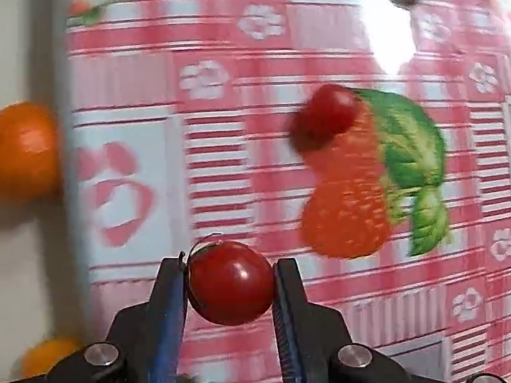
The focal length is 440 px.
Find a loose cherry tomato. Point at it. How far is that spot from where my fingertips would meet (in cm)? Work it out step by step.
Where the fingertips would meet: at (229, 273), depth: about 13.1 cm
Loose cherry tomato: at (325, 114), depth: about 18.3 cm
Forward = object depth - fingertip depth = 18.3 - 13.1 = 5.2 cm
Right of the fingertips: about 4.1 cm
Down from the fingertips: about -5.3 cm
Straight-line distance = sqrt(forward^2 + right^2 + down^2) = sqrt(5.2^2 + 4.1^2 + (-5.3)^2) = 8.5 cm
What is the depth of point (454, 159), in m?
0.21
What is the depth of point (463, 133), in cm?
21.1
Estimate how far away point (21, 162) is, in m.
0.14
